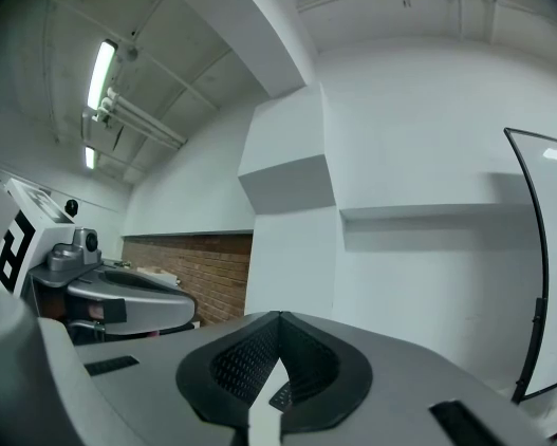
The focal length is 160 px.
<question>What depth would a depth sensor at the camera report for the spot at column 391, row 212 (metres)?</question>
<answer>0.565</answer>
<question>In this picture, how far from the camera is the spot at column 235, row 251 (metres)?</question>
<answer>1.081</answer>
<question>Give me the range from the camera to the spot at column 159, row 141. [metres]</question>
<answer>1.960</answer>
